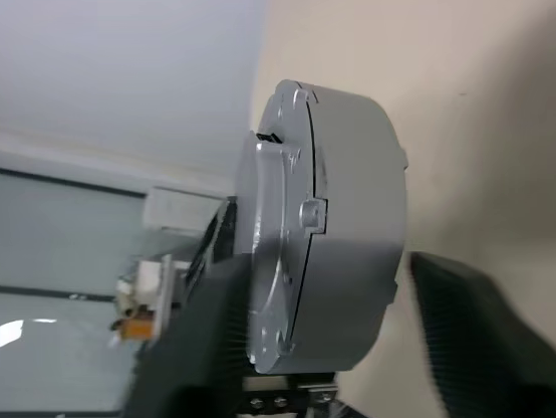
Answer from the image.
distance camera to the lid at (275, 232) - 102 millimeters.
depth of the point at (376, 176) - 93 millimeters.
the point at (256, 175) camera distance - 106 millimeters.
